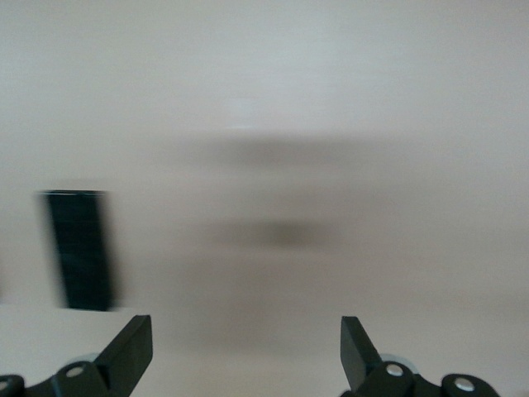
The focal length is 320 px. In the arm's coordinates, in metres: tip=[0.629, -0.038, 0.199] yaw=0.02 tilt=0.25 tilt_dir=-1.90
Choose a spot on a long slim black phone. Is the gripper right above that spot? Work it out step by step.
Long slim black phone: at (76, 210)
Spot straight below the gripper: (273, 199)
Gap right in the picture ≈ -0.237 m
Gap up in the picture ≈ -0.014 m
Picture right, in the arm's axes = (cos(yaw), sin(yaw)) = (cos(0.02), sin(0.02)) = (1.000, 0.020)
Picture up, in the arm's axes = (-sin(yaw), cos(yaw)) = (-0.020, 1.000)
Move = gap right * picture right + gap up * picture up = -0.237 * (1.000, 0.020) + (-0.014) * (-0.020, 1.000) = (-0.237, -0.019) m
Goal = tip + move = (0.629, -0.038) + (-0.237, -0.019) = (0.392, -0.057) m
Distance to move = sqrt((-0.237)^2 + (-0.019)^2) = 0.238 m
Lined up (within 0.02 m)? 0.238 >= 0.02, so no
